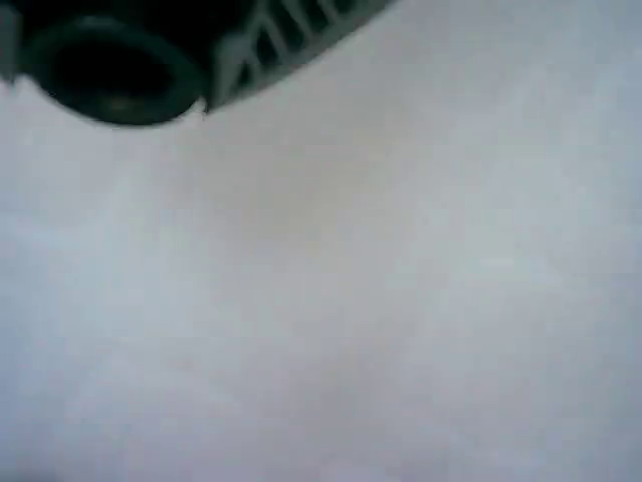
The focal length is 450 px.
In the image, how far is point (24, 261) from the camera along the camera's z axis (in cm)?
24.3

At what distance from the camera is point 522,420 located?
224 mm

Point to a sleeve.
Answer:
(112, 73)

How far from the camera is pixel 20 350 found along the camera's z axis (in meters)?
0.22

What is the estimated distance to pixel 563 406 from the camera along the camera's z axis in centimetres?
22.7
